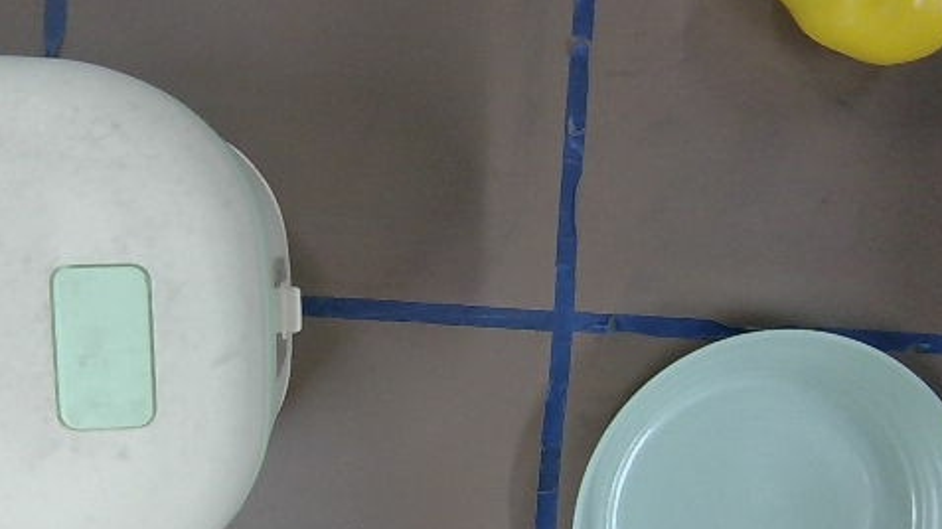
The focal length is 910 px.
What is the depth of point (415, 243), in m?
0.435
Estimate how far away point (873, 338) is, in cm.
45.4
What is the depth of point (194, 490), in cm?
25.7
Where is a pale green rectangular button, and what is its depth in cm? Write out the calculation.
Pixel: (103, 328)
Endpoints: (99, 267), (107, 427)
Apparent span = √((107 − 99)² + (427 − 267)²) = 160 px
True span ≈ 4.3 cm
Depth = focal length × true span ÷ apparent span = 910 × 4.3 ÷ 160 = 24.5 cm
